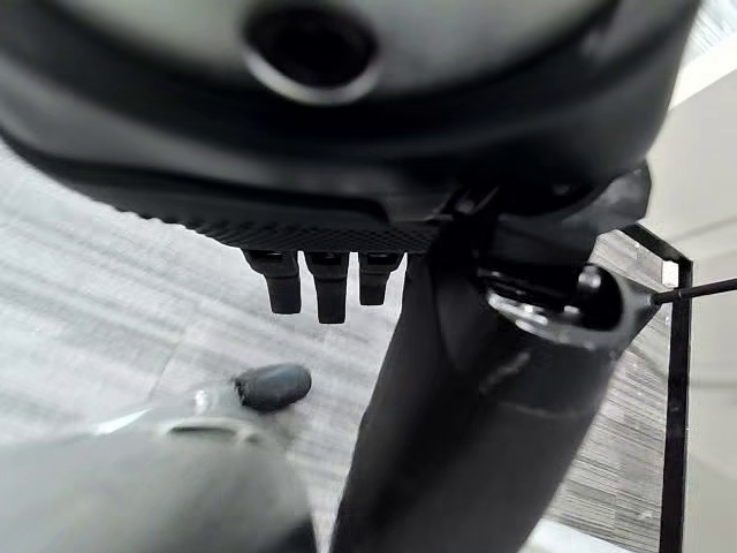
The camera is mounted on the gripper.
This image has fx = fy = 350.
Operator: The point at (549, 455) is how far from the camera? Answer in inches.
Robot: The depth is 3.2 in.
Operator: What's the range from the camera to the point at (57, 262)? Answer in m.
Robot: I'd estimate 0.506 m.
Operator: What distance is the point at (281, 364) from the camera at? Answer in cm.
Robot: Approximately 56.5 cm.
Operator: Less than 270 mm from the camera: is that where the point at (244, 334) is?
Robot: No.
